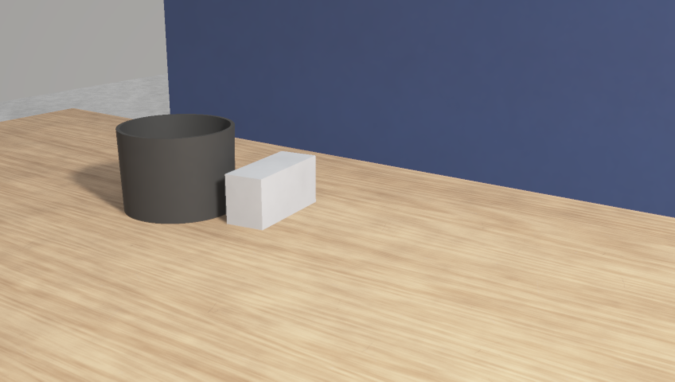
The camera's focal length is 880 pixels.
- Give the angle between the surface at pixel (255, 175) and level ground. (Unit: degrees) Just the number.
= 2
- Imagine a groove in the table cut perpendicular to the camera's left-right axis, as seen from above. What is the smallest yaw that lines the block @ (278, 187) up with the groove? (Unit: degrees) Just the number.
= 28
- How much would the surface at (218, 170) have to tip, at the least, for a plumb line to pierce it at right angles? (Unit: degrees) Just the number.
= 88
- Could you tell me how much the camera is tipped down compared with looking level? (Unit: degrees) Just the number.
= 17
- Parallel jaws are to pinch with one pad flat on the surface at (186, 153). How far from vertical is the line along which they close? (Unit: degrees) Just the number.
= 88
